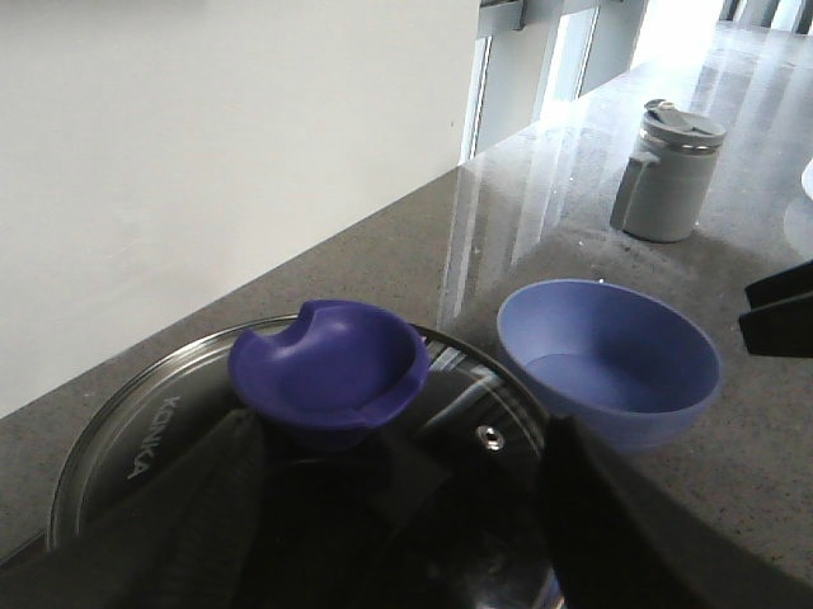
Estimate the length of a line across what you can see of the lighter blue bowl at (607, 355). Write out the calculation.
True size ≈ 14.3 cm
Opposite edges: (506, 300), (702, 411)
Apparent size = √((702 − 506)² + (411 − 300)²) = 225 px
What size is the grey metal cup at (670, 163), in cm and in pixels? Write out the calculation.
True size ≈ 13.8 cm
Opposite edges: (646, 238), (687, 113)
Apparent size = √((687 − 646)² + (238 − 113)²) = 132 px
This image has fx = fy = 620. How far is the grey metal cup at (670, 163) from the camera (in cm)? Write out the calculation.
Depth = focal length × true size ÷ apparent size = 620 × 13.8 ÷ 132 = 64.8 cm
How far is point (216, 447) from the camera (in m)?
0.09
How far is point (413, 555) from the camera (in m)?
0.18
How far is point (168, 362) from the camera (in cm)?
24.6
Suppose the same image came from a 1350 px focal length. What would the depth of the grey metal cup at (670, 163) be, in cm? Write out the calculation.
Depth = focal length × true size ÷ apparent size = 1350 × 13.8 ÷ 132 = 141.1 cm
